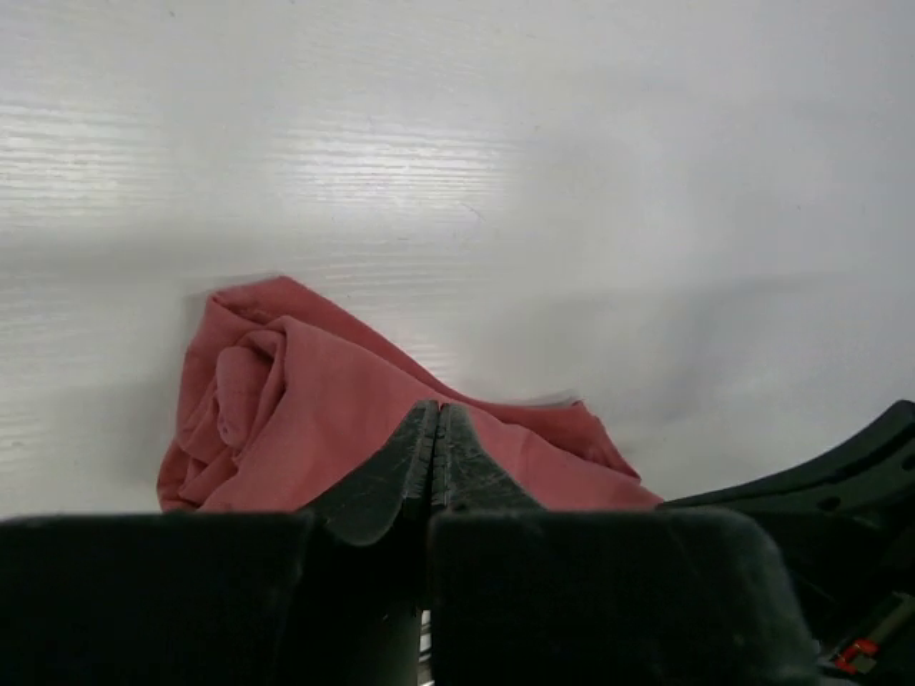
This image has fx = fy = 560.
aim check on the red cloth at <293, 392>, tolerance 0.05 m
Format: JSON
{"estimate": false}

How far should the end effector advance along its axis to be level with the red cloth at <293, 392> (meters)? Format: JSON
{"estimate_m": 0.042}

